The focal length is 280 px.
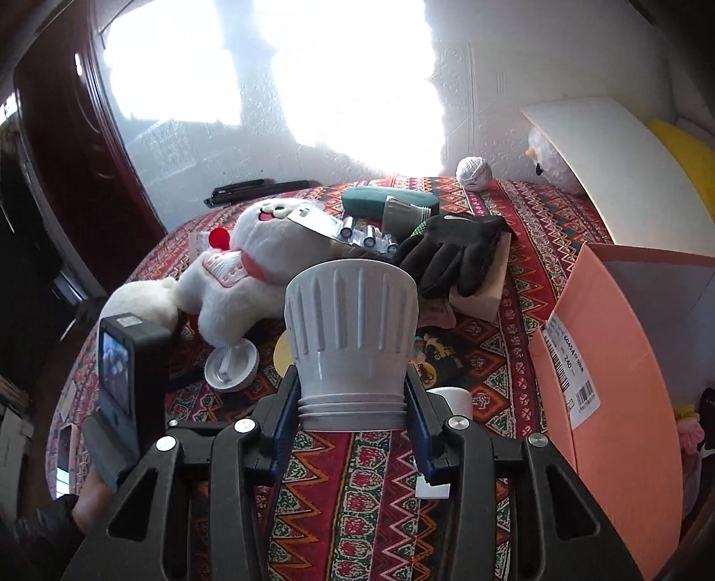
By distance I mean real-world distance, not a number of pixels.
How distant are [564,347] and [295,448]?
241 millimetres

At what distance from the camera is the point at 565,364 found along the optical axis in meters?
0.17

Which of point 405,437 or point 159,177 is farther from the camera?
point 159,177

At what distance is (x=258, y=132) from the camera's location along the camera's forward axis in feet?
1.86

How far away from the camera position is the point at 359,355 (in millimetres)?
97

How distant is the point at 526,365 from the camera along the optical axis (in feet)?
0.73

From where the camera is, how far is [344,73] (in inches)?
17.39

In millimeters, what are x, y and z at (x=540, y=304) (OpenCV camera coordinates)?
(218, 0, 264)

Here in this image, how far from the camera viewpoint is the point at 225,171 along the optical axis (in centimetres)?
65.7

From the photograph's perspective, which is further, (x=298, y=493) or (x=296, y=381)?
(x=298, y=493)

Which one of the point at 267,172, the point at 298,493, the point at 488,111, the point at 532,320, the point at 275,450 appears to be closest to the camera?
the point at 275,450

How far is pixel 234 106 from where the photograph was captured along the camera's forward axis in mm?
512

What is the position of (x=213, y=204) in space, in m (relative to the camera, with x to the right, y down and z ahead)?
(-0.399, -0.287, 0.690)

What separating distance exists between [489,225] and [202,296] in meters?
0.34

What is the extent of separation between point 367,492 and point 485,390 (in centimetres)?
13.4

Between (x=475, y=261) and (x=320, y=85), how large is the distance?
53.3 centimetres

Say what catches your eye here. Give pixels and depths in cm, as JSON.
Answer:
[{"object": "white ribbed jar", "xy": [351, 333], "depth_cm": 9.8}]

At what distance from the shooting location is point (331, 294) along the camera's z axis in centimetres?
10.0
